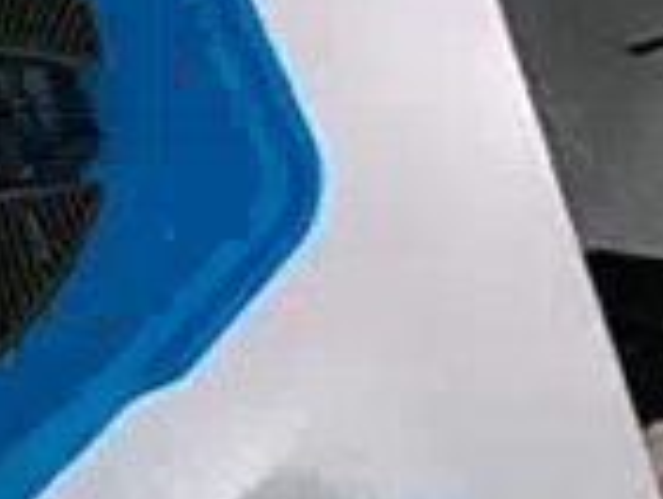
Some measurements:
deeper object, the spot at (387, 68) vs the spot at (576, 435): the spot at (576, 435)
camera range gap the spot at (618, 204) over the spot at (39, 463): 1.888 m
the spot at (143, 185) depth: 0.317 m
distance from the spot at (576, 435) to the spot at (275, 148): 0.370 m
